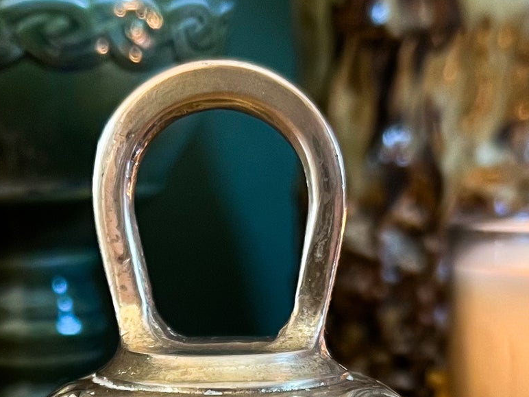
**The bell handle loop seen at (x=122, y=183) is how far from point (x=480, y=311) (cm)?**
10.1

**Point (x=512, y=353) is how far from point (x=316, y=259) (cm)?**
8.3

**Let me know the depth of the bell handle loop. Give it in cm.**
25.8

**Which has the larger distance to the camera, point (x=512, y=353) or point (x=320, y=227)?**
point (x=512, y=353)

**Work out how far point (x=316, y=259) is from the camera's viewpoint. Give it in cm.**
26.2

